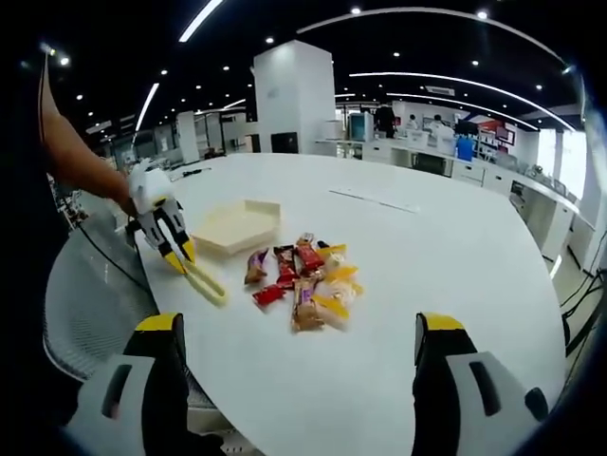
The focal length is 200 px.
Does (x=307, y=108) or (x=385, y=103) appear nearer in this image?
(x=307, y=108)

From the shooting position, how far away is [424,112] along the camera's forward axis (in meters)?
4.84

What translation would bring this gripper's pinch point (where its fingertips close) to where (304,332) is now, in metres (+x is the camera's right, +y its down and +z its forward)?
(-0.006, 0.070, 0.094)

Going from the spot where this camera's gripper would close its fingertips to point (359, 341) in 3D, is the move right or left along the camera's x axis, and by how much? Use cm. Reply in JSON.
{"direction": "right", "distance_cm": 5.8}

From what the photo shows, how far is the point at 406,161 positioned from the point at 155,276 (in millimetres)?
3267

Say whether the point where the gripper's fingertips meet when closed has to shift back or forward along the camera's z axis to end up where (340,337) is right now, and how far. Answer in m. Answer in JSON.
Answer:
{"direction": "forward", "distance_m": 0.082}

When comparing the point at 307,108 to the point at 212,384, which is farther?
the point at 307,108

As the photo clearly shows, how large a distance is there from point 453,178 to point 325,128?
1.93 metres

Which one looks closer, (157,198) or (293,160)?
(157,198)

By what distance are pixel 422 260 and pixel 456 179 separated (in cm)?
215.3

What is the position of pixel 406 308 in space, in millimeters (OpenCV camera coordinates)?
(146, 109, 233)

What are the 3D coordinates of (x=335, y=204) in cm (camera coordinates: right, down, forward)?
(9.8, -6.8, 55.6)

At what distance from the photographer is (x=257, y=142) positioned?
3.65 meters

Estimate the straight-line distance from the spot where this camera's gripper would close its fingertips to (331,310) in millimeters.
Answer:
115

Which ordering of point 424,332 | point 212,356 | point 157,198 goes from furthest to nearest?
1. point 157,198
2. point 212,356
3. point 424,332

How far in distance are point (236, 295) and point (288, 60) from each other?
3505 mm

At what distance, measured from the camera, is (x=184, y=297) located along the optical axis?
0.27 metres

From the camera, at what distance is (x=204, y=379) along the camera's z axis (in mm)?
158

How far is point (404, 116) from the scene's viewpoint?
17.340 feet

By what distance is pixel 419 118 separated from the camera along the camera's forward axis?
196.69 inches

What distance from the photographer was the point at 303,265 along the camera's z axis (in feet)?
1.03

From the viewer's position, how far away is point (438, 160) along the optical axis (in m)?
2.55

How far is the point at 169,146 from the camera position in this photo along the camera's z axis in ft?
16.74

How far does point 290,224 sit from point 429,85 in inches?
263.49

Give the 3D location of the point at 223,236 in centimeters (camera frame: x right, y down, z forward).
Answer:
(-17.3, 1.6, 42.8)

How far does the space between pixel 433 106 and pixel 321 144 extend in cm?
494.4

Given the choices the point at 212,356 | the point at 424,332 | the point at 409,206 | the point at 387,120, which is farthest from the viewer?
the point at 387,120
